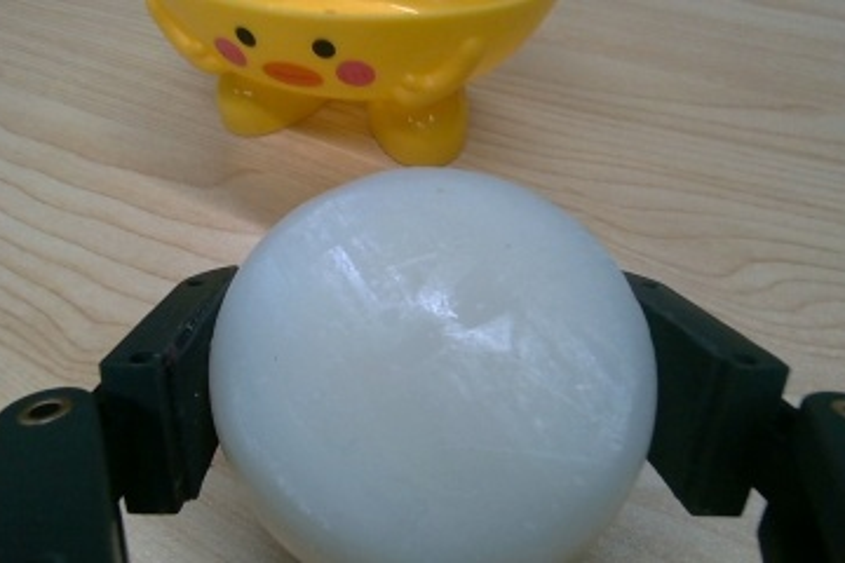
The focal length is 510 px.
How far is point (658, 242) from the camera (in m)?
0.146
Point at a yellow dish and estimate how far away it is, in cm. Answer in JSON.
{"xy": [299, 52], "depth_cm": 12.7}
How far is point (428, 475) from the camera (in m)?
0.065
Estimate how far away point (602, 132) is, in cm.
16.9
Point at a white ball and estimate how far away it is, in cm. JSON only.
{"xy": [433, 369], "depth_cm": 6.8}
